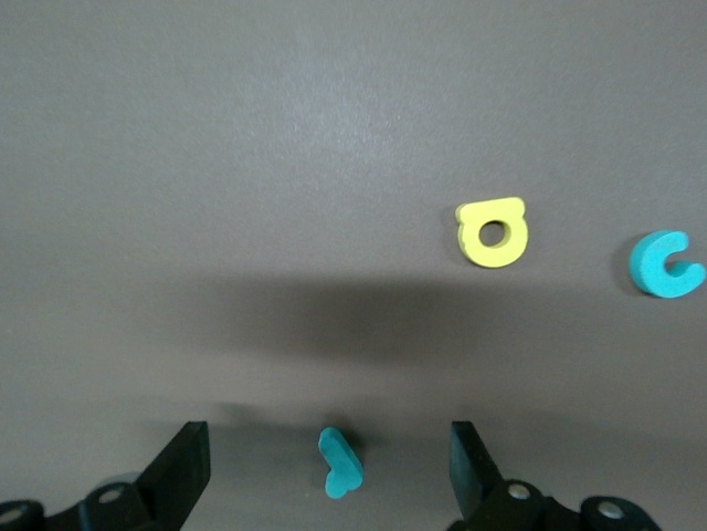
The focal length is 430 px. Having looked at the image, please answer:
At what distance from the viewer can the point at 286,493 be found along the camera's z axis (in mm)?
178

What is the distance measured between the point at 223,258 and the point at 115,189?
4.9cm

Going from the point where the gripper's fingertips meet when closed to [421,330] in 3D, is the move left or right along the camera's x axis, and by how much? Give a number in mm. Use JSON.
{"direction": "right", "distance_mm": 36}

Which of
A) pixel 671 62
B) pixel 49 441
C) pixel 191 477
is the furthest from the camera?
pixel 49 441

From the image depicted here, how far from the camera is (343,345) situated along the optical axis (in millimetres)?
171

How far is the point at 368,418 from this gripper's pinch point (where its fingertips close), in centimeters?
1.8

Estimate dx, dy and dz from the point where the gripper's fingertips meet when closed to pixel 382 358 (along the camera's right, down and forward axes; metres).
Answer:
(0.021, -0.027, 0.007)

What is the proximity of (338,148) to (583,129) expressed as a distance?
9.2 cm

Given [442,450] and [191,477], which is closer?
[191,477]

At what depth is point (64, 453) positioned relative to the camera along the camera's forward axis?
6.96 inches

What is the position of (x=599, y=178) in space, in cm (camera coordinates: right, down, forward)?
(9.2, -3.5, 16.1)

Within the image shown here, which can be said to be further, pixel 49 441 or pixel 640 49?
pixel 49 441

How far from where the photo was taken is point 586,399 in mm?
171

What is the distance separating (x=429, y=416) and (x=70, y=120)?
0.181 meters

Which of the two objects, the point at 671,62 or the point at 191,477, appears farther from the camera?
the point at 671,62

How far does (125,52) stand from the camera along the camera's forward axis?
0.157 meters

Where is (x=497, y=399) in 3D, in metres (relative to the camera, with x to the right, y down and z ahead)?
(0.057, 0.052, 0.172)

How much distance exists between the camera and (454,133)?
160 millimetres

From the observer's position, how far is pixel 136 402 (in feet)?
0.570

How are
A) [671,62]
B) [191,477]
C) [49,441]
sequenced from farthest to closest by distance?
[49,441]
[671,62]
[191,477]

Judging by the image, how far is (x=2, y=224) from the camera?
0.545ft

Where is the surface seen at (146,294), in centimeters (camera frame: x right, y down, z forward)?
(-8.3, 1.0, 16.9)

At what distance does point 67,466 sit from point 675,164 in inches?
10.65

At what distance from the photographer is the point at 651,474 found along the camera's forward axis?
175 millimetres

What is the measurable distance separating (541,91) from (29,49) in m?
0.191

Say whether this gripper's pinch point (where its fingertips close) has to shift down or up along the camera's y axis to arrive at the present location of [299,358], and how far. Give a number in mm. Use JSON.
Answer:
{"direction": "up", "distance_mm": 27}

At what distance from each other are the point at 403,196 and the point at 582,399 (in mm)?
109
